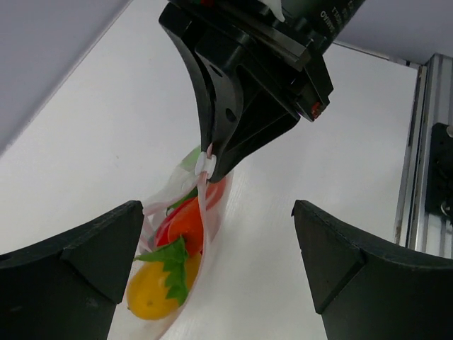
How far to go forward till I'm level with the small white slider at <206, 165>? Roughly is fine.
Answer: 4 centimetres
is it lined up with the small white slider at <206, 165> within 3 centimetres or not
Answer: yep
